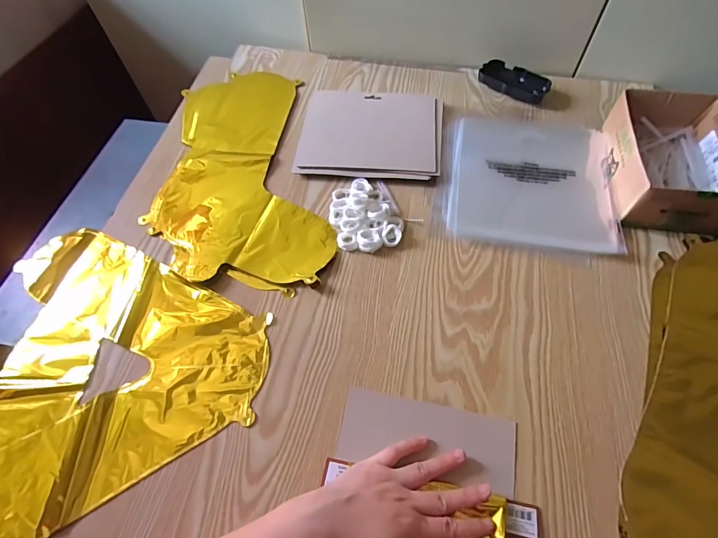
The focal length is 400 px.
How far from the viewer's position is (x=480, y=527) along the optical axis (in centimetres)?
33.0

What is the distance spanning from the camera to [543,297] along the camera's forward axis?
1.504 ft

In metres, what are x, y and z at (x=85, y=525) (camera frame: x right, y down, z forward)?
(-0.246, 0.231, 0.356)

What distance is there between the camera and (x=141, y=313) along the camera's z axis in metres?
0.462

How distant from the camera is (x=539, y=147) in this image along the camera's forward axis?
1.874 feet

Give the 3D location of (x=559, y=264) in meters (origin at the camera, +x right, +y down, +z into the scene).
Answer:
(0.243, -0.006, 0.480)

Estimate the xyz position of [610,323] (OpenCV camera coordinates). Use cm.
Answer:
(27.7, 6.0, 43.7)

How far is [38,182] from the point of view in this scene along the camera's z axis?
987 mm

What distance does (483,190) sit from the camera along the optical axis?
0.546 metres

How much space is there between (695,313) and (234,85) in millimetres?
745

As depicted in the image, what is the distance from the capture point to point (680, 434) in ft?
1.223

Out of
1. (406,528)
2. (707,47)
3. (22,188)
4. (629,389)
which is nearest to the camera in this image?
(406,528)

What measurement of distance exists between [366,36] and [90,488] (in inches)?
30.15

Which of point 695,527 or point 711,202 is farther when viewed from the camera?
point 711,202

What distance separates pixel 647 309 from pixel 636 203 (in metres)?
0.126

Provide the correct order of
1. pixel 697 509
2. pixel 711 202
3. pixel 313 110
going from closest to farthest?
pixel 697 509 → pixel 711 202 → pixel 313 110

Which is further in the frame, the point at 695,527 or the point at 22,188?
the point at 22,188

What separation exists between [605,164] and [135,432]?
667mm

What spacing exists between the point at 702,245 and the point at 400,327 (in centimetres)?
37.8

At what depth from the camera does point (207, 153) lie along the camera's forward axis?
23.83 inches

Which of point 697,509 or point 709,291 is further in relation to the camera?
point 709,291

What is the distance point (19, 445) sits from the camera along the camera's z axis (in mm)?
392

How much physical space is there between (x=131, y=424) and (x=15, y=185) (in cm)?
87.2
